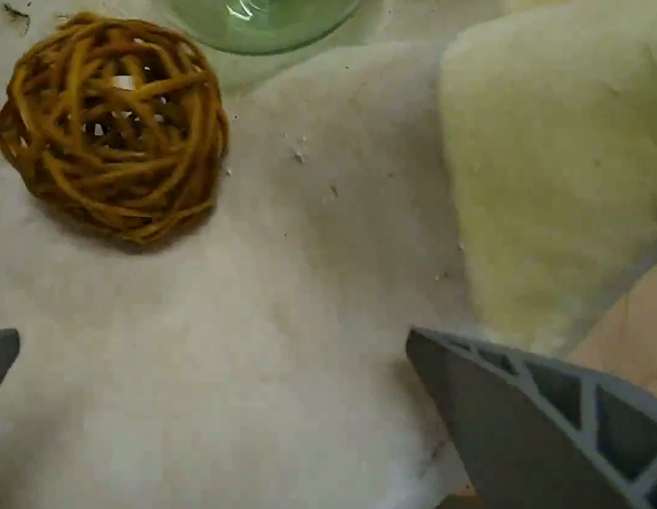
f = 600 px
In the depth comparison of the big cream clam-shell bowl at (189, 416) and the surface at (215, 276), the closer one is the big cream clam-shell bowl at (189, 416).
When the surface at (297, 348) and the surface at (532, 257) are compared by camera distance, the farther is the surface at (297, 348).
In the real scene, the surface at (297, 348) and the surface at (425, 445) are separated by 2 inches, point to point.
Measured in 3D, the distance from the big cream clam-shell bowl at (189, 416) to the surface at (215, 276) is 2 inches.
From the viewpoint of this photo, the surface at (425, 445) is 5 inches away.
